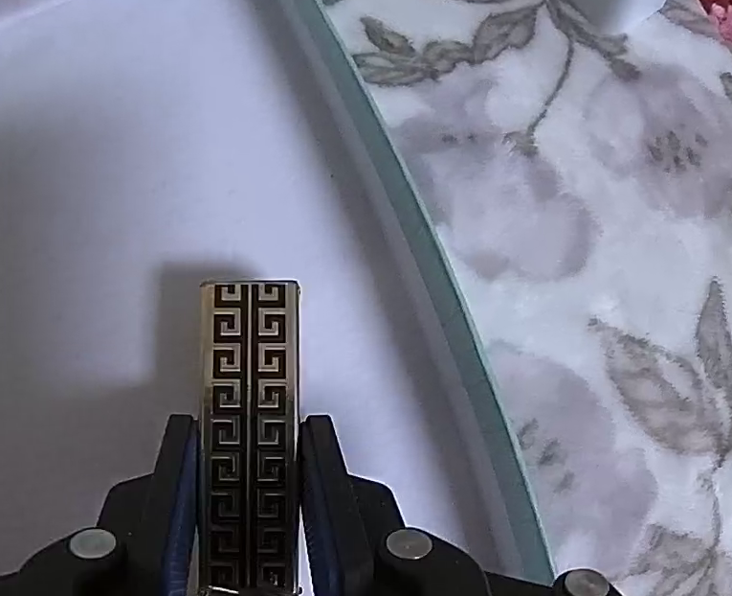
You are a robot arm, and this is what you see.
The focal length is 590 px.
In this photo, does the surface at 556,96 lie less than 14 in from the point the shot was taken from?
Yep

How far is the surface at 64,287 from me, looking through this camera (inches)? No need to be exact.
Maybe 5 in.

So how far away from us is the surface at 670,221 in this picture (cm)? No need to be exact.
It's about 17 cm away.

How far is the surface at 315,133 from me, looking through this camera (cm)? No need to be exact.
About 16 cm.

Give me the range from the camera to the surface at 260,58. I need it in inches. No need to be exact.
Close to 6 in.

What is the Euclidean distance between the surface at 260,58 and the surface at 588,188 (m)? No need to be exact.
Around 0.11 m.

